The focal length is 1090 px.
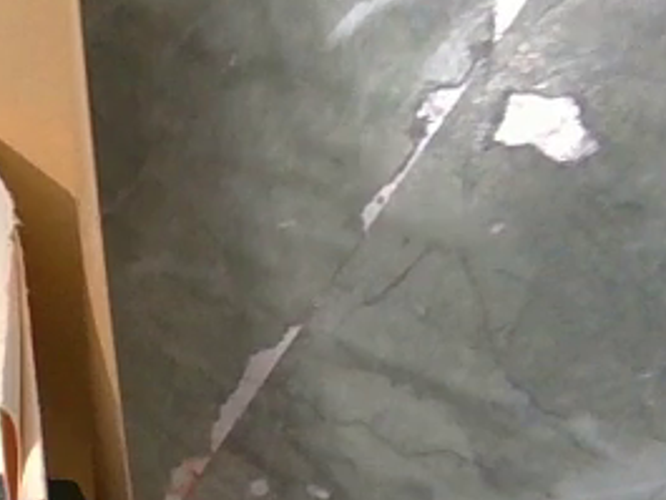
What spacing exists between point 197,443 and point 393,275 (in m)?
0.041

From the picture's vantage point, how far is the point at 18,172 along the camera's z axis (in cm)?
14.0

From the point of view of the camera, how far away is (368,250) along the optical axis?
0.400ft

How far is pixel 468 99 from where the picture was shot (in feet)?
0.363

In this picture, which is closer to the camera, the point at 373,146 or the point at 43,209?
the point at 373,146

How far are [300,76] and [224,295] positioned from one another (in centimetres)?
2.9

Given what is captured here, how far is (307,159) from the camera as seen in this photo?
0.122 meters

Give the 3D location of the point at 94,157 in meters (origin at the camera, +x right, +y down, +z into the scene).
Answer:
(-0.030, -0.012, 0.136)

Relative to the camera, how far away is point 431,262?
0.119m

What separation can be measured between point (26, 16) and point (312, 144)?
4.1 cm

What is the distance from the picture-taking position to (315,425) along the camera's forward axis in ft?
0.440

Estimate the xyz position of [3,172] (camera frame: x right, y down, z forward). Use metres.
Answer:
(-0.043, -0.011, 0.141)

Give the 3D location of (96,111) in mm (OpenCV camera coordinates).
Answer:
(-29, -17, 134)

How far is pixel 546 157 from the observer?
10.9cm

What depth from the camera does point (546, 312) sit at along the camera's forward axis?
114 millimetres

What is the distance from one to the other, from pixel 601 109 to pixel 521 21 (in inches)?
0.42

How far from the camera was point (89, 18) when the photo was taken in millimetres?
130

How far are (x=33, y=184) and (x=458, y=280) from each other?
0.056m
